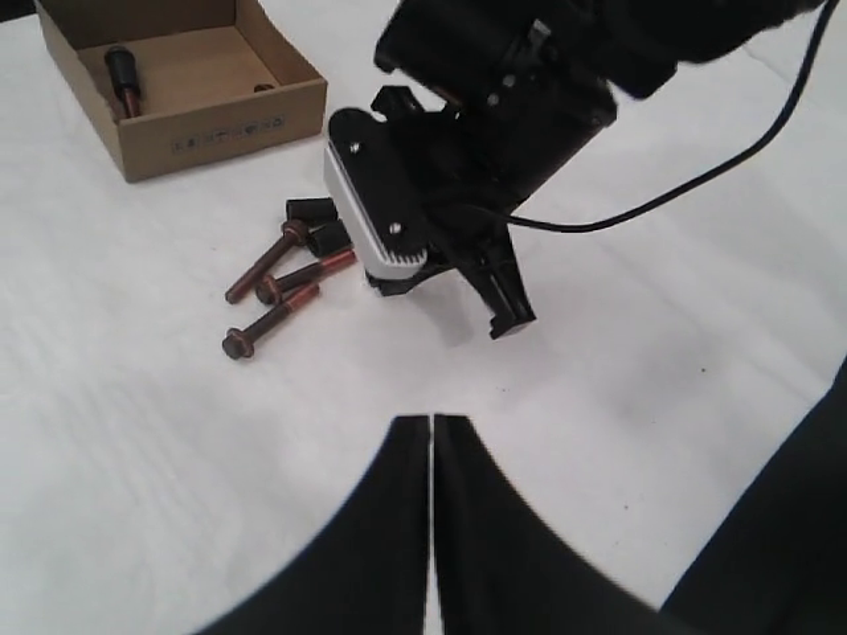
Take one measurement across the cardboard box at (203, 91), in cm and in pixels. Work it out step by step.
Actual size ≈ 16.8 cm
Endpoints: (72, 91), (326, 91)
Size in the image = 326 − 72 = 254 px
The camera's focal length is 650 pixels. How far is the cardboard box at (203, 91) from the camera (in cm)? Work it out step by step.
Distance from the camera = focal length × actual size ÷ size in the image = 650 × 16.8 ÷ 254 = 43.0 cm
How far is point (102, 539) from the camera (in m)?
0.308
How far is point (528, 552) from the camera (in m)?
0.074
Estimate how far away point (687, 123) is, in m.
0.623
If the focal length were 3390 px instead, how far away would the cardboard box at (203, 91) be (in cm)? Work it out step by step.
Distance from the camera = focal length × actual size ÷ size in the image = 3390 × 16.8 ÷ 254 = 224.2 cm
